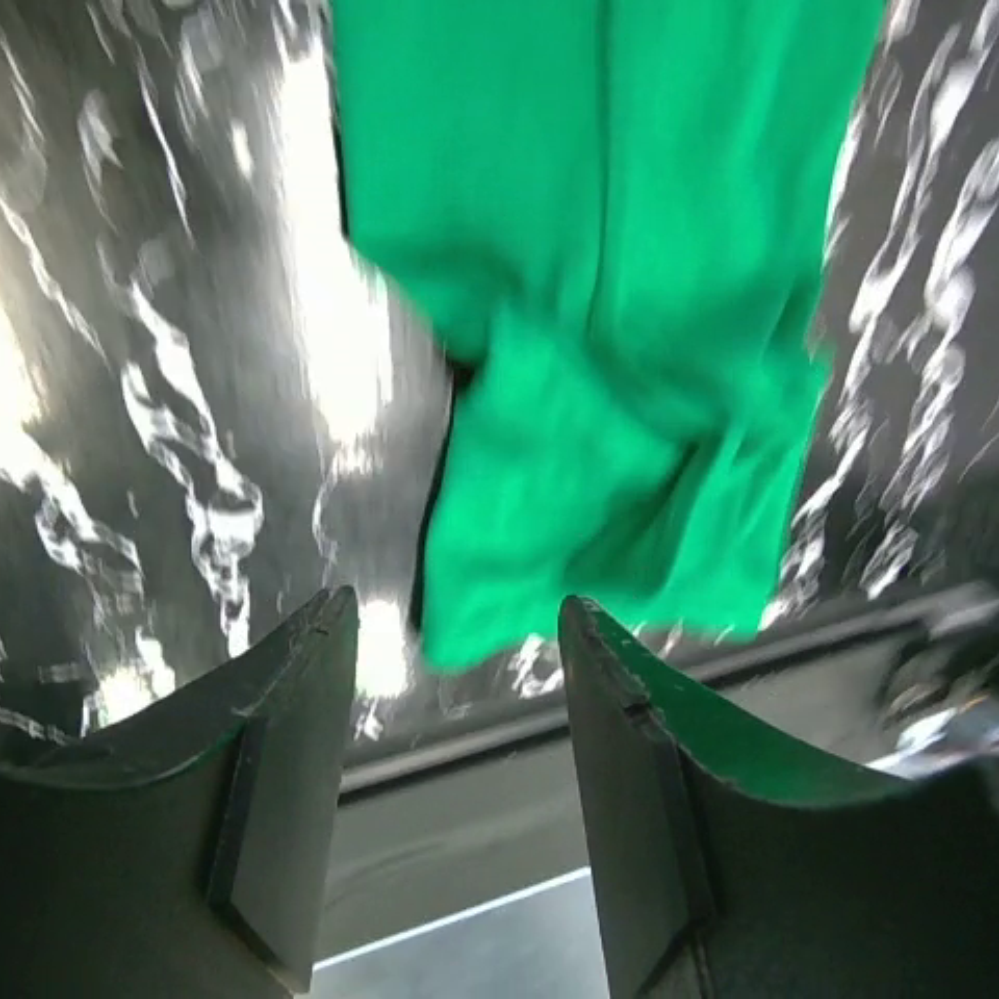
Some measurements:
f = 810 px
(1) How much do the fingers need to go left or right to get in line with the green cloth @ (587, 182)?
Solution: right: 4.0 centimeters
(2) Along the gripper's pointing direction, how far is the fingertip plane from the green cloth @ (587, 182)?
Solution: 17.7 centimeters
